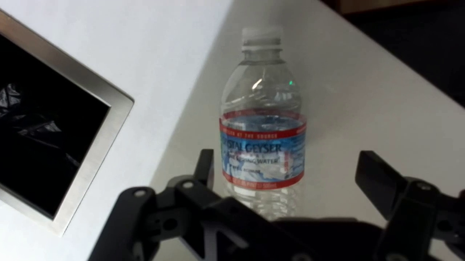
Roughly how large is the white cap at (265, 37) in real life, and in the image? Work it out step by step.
Real span ≈ 2.5 cm
Endpoints: (242, 39), (280, 37)
Span in pixels = √((280 - 242)² + (39 - 37)²) = 38 px
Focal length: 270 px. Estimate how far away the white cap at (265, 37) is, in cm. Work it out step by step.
Depth = focal length × real span / span in pixels = 270 × 2.5 / 38 = 17.8 cm
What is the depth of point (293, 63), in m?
0.212
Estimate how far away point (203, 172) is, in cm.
12.9
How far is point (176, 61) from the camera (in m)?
0.224
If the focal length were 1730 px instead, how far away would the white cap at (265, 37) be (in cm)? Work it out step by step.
Depth = focal length × real span / span in pixels = 1730 × 2.5 / 38 = 113.8 cm
